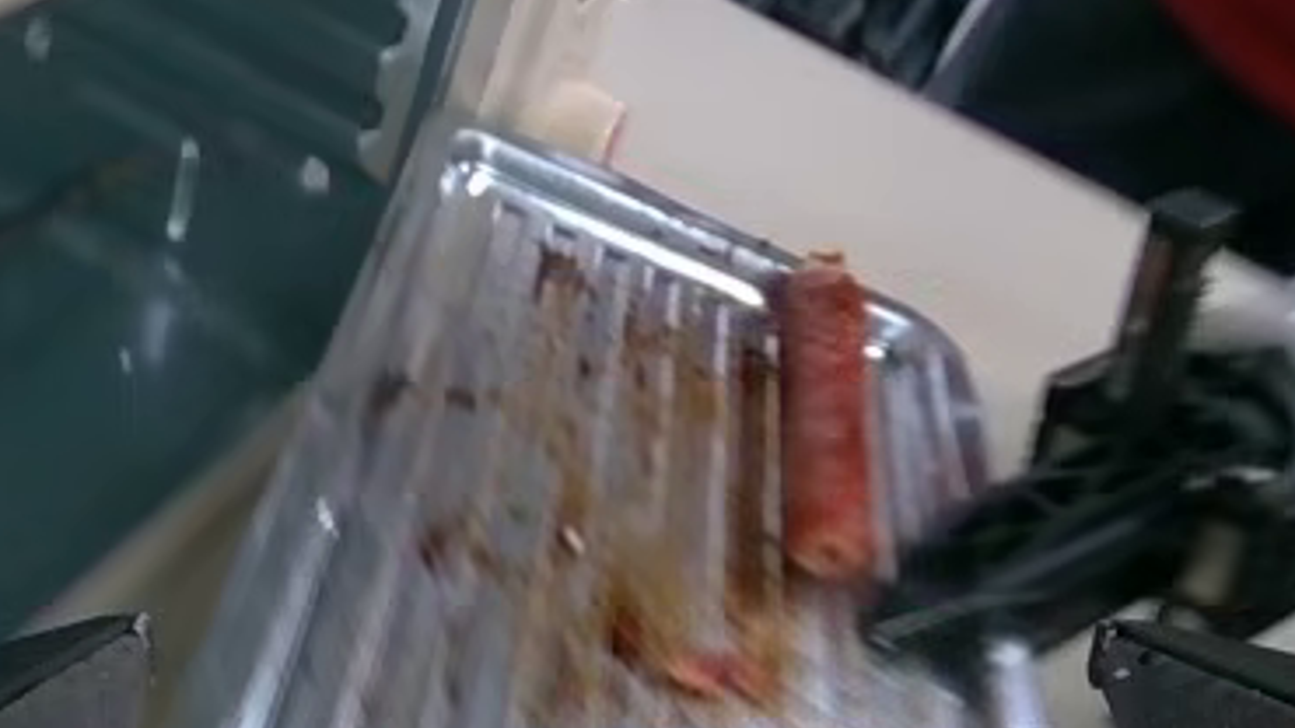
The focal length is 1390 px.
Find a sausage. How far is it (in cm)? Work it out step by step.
Pixel: (824, 302)
Edge pixels: (784, 417), (872, 415)
Span in pixels = sqrt((872 - 784)**2 + (417 - 415)**2) = 88 px
Physical span ~ 1.8 cm
Depth = focal length * physical span / span in pixels = 1390 * 1.8 / 88 = 28.4 cm
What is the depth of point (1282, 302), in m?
0.291
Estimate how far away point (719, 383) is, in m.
0.303
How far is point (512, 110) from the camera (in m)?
0.332
